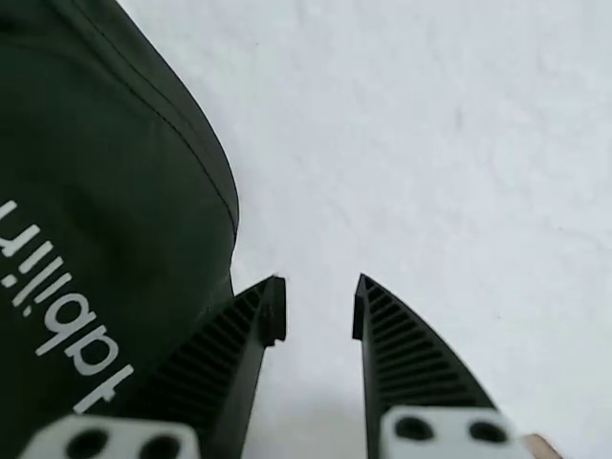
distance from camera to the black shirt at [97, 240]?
0.133 m
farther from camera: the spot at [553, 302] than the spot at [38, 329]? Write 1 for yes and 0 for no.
1
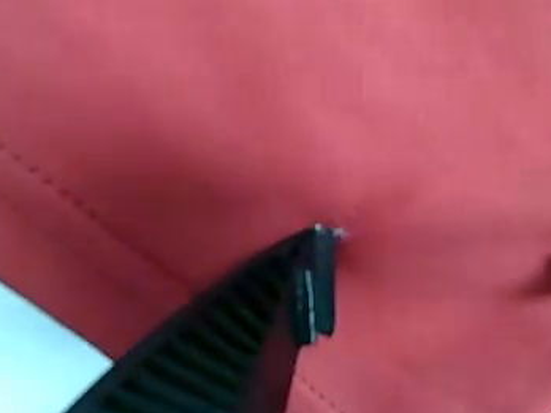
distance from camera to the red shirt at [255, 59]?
0.102 m
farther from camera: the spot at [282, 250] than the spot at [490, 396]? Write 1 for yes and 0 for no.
0
